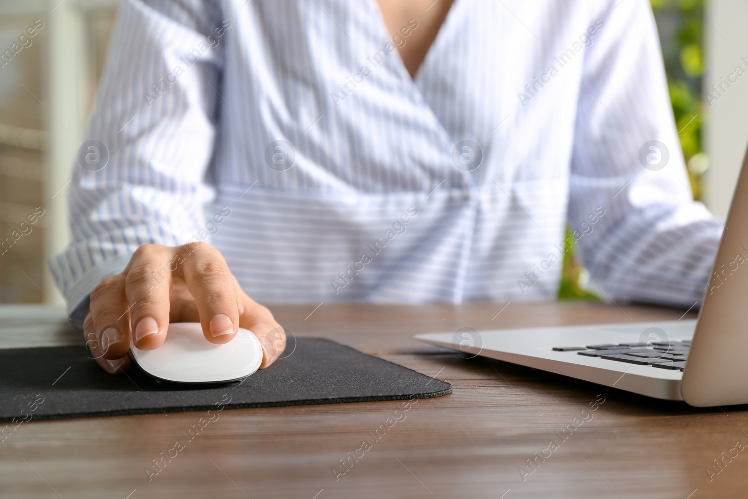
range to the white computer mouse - 17.2 inches
